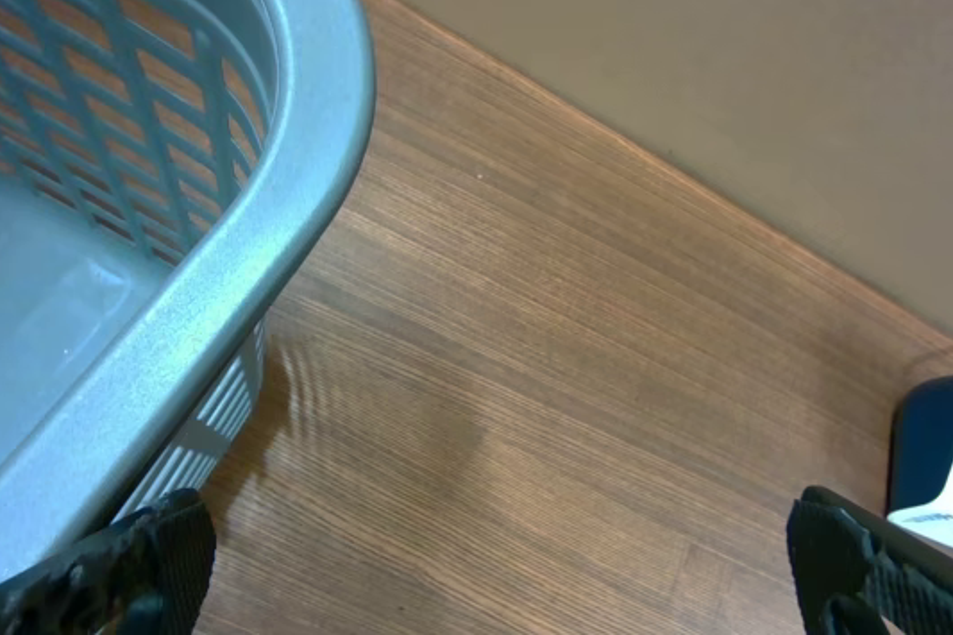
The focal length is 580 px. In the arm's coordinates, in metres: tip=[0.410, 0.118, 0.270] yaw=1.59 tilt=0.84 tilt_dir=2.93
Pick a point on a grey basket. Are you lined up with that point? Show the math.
Grey basket: at (115, 399)
Where the gripper would land, going straight down: (384, 525)
Gap right in the picture ≈ -0.062 m
Gap up in the picture ≈ 0.017 m
Picture right, in the arm's axes = (cos(yaw), sin(yaw)) = (cos(1.59), sin(1.59)) = (-0.019, 1.000)
Picture up, in the arm's axes = (-sin(yaw), cos(yaw)) = (-1.000, -0.019)
Move = gap right × picture right + gap up × picture up = -0.062 × (-0.019, 1.000) + 0.017 × (-1.000, -0.019) = (-0.016, -0.062) m
New position = tip + move = (0.410, 0.118) + (-0.016, -0.062) = (0.394, 0.056) m
Distance to move = √((-0.016)² + (-0.062)²) = 0.064 m
Lined up (within 0.02 m)? 0.064 ≥ 0.02, so no
